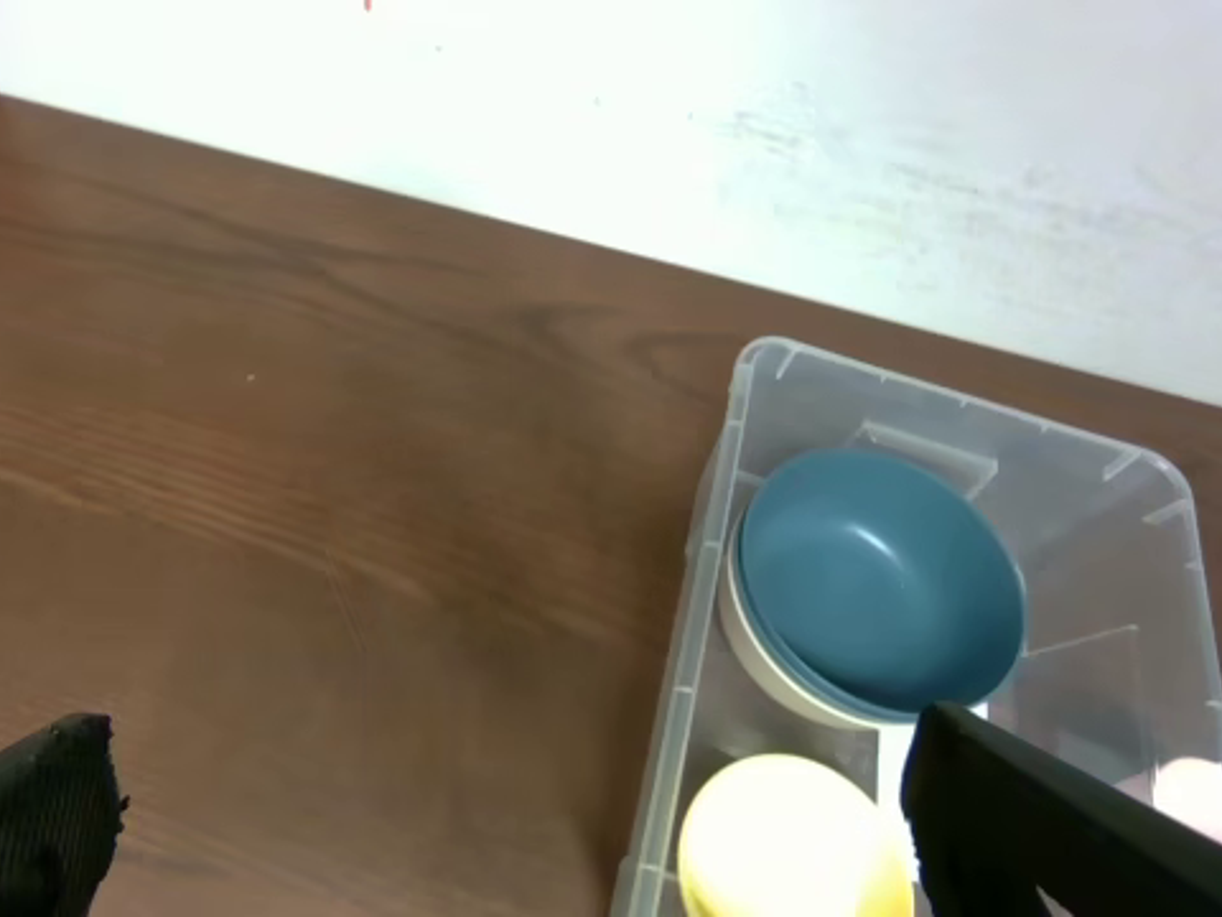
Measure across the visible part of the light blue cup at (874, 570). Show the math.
Actual span ≈ 15.7 cm
Opposite edges: (874, 454), (874, 724)
Apparent span = 724 - 454 = 270 px
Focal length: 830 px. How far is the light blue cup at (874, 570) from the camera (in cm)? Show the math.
Distance = focal length · actual span / apparent span = 830 · 15.7 / 270 = 48.3 cm
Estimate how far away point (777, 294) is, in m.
0.717
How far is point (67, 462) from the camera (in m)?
0.562
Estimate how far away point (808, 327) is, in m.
0.699
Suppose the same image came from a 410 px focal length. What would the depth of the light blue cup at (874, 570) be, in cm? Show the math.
Distance = focal length · actual span / apparent span = 410 · 15.7 / 270 = 23.8 cm
